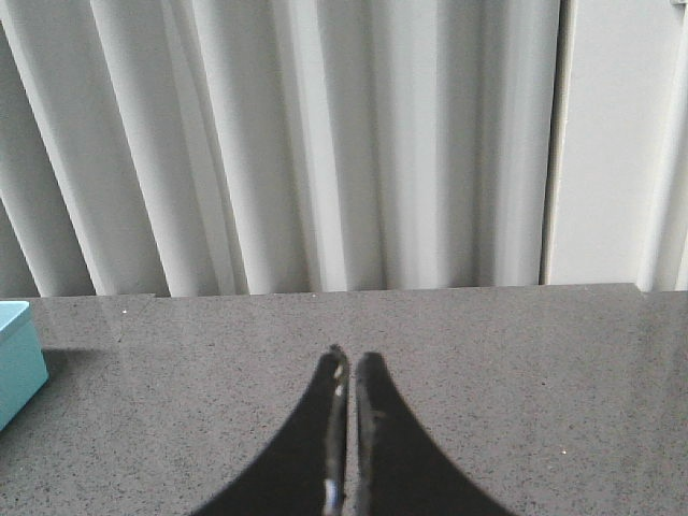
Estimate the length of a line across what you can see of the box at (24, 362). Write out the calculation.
Actual size ≈ 11.5 cm
Edge pixels: (24, 301), (24, 404)
Size in pixels = 404 − 301 = 103 px
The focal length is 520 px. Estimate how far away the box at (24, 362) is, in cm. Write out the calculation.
Distance = focal length × actual size ÷ size in pixels = 520 × 11.5 ÷ 103 = 58.1 cm
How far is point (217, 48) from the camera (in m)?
0.626
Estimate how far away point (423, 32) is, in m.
0.599
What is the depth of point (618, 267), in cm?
69.4
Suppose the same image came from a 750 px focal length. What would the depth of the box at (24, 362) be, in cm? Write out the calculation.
Distance = focal length × actual size ÷ size in pixels = 750 × 11.5 ÷ 103 = 83.7 cm
